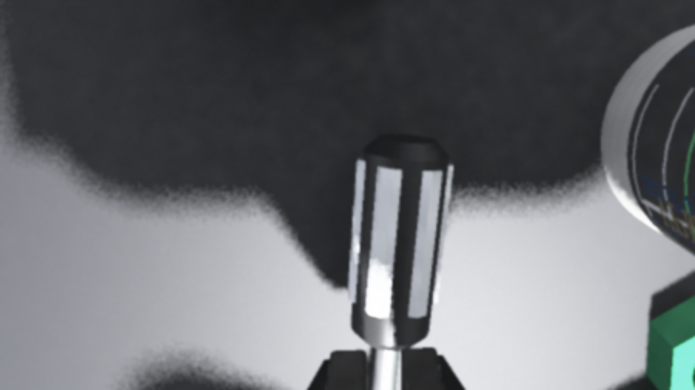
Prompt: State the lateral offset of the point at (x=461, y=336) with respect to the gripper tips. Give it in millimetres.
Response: 20 millimetres to the right.

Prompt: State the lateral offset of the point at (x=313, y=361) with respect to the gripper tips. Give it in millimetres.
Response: 18 millimetres to the left.

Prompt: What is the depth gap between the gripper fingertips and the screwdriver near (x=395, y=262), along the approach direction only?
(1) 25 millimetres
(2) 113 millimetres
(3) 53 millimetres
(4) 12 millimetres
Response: 4

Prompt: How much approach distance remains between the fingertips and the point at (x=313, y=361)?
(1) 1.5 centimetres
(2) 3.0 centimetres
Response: 2

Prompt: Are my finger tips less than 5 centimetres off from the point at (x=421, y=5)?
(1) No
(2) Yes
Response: 1

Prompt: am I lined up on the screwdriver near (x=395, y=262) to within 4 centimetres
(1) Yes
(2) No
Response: 1

